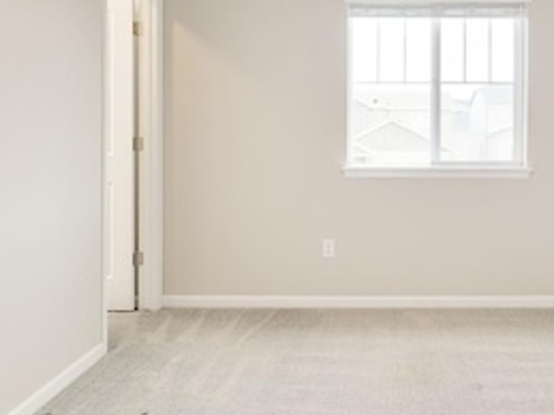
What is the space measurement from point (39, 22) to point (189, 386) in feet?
5.86

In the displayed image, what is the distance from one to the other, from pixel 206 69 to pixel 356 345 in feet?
6.82

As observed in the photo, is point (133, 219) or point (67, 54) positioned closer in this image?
point (67, 54)

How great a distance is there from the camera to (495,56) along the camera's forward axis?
3935mm

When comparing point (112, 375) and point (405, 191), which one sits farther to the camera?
point (405, 191)

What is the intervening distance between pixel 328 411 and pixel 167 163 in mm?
2214

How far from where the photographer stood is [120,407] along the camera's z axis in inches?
115

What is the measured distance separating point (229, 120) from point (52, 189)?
59.1 inches

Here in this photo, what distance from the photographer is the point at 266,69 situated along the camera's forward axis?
414 cm

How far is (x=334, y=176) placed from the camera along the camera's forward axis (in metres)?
4.16

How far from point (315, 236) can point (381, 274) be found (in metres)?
0.53

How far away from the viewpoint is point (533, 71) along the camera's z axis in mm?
3826

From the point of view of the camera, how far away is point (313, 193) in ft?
13.7

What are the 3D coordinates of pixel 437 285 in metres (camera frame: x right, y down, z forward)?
(1.12, 0.53, 4.11)

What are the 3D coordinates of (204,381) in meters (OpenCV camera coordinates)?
(-0.31, 0.83, 3.14)

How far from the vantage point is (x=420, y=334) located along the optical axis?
3.61m

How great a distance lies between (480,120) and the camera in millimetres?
3998

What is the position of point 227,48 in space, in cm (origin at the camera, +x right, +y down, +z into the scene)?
(-31, -109, 417)

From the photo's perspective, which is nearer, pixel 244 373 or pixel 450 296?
pixel 244 373

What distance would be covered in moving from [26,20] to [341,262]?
7.88ft

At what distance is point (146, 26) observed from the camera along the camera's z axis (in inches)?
162
